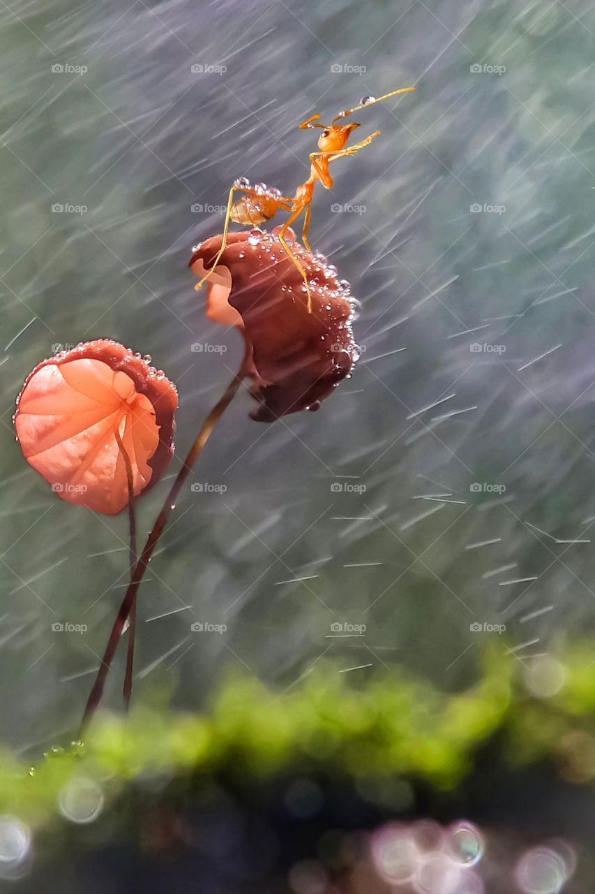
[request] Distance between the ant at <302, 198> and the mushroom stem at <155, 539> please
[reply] 0.015 m.
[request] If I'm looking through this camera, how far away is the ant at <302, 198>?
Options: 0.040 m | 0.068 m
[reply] 0.040 m
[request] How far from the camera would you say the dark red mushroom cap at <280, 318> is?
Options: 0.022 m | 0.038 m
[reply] 0.038 m
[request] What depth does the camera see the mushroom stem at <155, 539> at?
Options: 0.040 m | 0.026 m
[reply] 0.040 m
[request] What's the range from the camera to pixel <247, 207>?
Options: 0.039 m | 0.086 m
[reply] 0.039 m
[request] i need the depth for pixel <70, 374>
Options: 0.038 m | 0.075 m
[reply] 0.038 m
